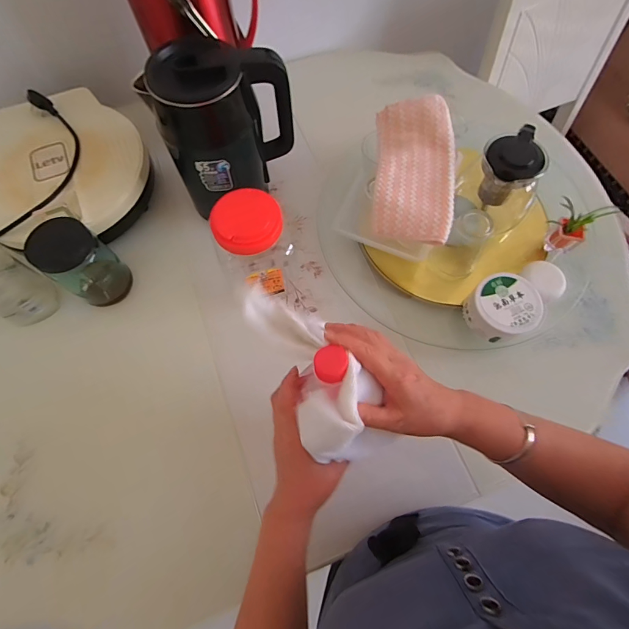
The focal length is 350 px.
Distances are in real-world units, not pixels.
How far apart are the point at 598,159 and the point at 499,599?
149.3 cm

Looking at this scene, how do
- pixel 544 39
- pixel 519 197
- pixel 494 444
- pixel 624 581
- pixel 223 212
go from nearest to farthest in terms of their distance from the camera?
1. pixel 624 581
2. pixel 494 444
3. pixel 223 212
4. pixel 519 197
5. pixel 544 39

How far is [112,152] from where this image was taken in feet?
1.99

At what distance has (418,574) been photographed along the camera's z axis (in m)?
0.25

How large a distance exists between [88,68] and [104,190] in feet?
0.94

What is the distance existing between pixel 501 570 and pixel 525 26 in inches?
42.42

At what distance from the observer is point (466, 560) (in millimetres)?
242

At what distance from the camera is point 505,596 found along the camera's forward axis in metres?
0.21

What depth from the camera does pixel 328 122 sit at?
978 mm

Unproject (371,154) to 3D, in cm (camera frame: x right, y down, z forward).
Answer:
(9.5, -26.8, 58.7)

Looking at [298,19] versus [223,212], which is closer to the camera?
[223,212]

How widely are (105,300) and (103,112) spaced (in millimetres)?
350

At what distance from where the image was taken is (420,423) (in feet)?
1.00

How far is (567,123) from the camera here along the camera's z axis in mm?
1156

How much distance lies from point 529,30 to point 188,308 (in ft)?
3.37

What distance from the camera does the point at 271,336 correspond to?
0.35 meters

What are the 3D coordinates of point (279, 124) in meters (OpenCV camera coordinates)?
(-0.056, -0.308, 0.570)

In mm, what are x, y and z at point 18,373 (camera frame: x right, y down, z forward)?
(-547, 109, 649)

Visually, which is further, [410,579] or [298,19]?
[298,19]

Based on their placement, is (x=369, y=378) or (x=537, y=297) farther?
(x=537, y=297)

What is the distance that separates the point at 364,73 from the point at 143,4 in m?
0.56

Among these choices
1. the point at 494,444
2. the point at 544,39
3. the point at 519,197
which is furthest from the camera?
the point at 544,39

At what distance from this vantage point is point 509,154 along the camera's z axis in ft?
1.73
